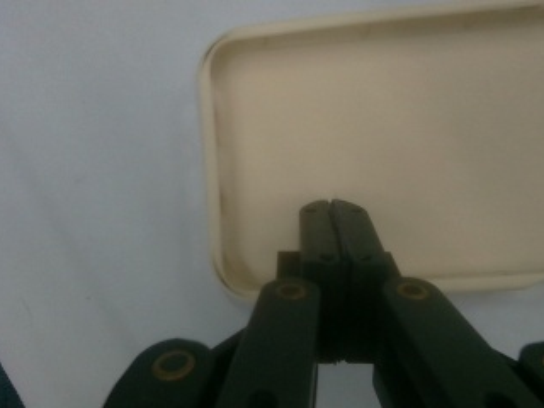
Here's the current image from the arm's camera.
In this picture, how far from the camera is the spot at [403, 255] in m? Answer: 0.114 m
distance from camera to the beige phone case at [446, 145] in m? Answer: 0.113 m
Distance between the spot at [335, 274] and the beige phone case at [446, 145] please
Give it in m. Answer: 0.067 m
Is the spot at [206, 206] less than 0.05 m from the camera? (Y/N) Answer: N
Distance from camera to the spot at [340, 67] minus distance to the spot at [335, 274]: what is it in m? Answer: 0.045 m
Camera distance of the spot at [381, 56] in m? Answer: 0.116 m
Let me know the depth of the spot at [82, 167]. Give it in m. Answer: 0.128 m
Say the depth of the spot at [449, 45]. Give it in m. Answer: 0.113 m
